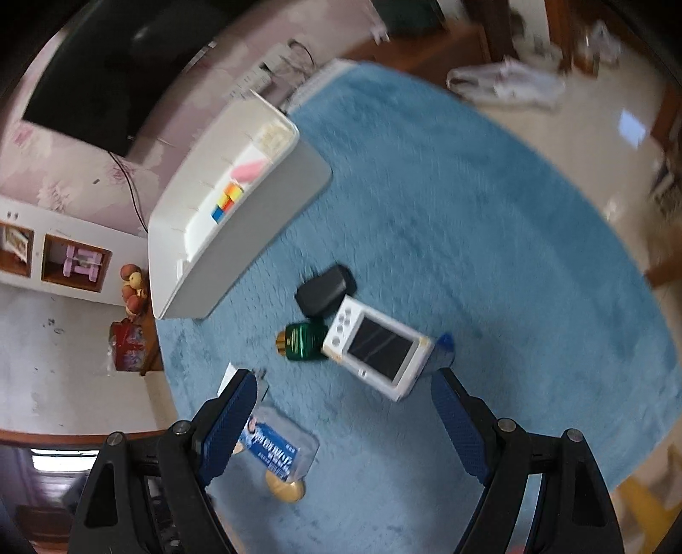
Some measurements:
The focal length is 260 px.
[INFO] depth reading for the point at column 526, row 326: 0.171m
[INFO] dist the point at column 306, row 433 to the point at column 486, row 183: 0.303m
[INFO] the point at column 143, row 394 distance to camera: 1.663m
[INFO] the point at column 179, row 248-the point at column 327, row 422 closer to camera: the point at column 327, row 422
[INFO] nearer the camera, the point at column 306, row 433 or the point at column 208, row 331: the point at column 306, row 433
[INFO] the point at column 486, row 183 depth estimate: 0.198m
